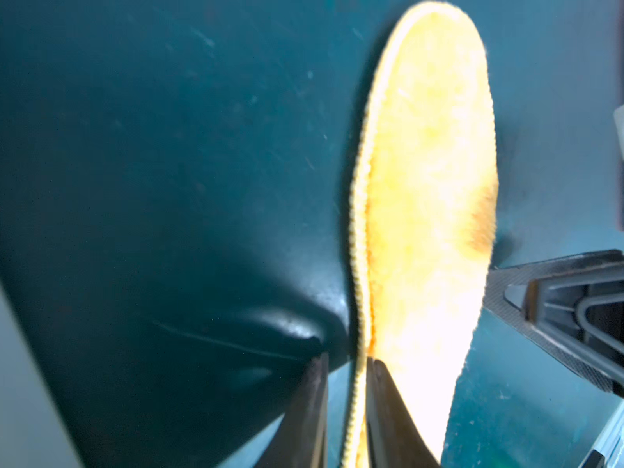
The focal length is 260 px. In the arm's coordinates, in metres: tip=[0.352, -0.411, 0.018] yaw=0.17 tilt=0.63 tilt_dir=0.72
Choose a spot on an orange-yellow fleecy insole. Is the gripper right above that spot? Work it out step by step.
Orange-yellow fleecy insole: pixel (424, 194)
Where the gripper would land: (344, 369)
Error right in the image ≈ 0.033 m
Error up in the image ≈ 0.061 m
Image right, in the arm's axes = (cos(yaw), sin(yaw)) = (cos(0.17), sin(0.17)) = (0.986, 0.169)
Image up, in the arm's axes = (-sin(yaw), cos(yaw)) = (-0.169, 0.986)
Move = error right · image right + error up · image up = 0.033 · (0.986, 0.169) + 0.061 · (-0.169, 0.986) = (0.022, 0.066) m
Goal = tip + move = (0.352, -0.411) + (0.022, 0.066) = (0.374, -0.345) m
Length of the move = √(0.022² + 0.066²) = 0.070 m
Lined up (within 0.02 m)? 0.070 ≥ 0.02, so no
